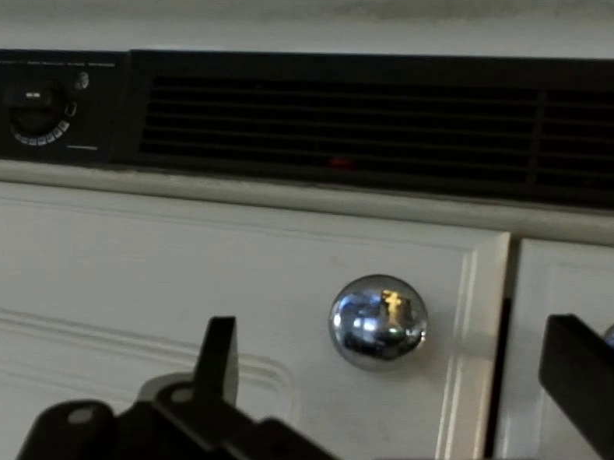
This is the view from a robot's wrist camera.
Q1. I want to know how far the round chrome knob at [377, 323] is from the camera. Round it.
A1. About 7 inches.

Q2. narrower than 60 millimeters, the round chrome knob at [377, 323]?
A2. yes

